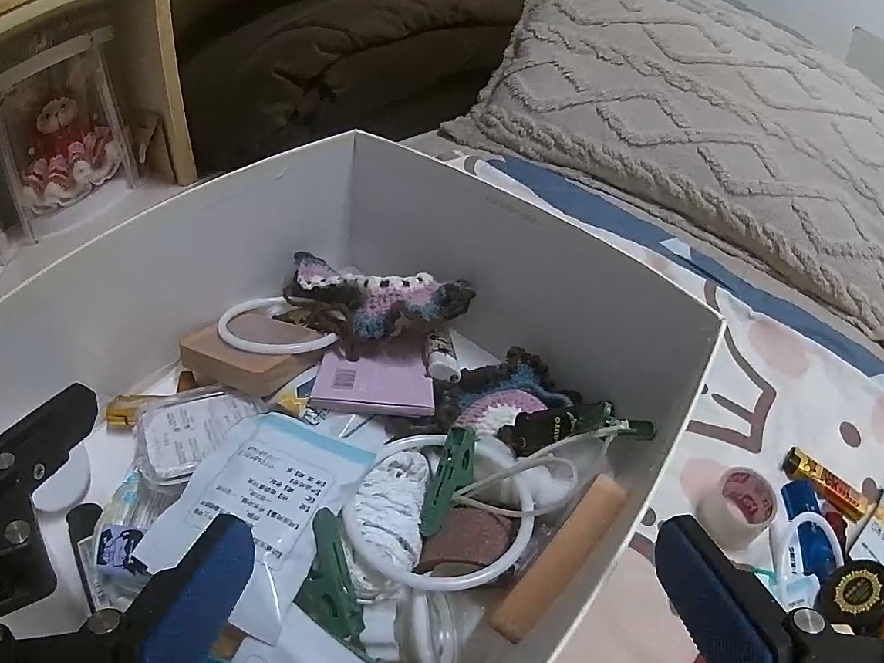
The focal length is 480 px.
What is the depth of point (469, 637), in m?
0.175
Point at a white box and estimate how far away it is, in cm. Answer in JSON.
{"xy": [103, 319], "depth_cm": 20.8}
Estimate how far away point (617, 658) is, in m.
0.202
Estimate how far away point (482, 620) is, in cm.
17.7
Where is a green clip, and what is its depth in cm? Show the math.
Position in the image: (454, 472)
Edges: (429, 536), (470, 431)
Size in pixels = √((470 - 429)² + (536 - 431)²) = 113 px
True size ≈ 5.2 cm
Distance from the camera = focal length · true size / size in pixels = 480 · 5.2 / 113 = 22.1 cm
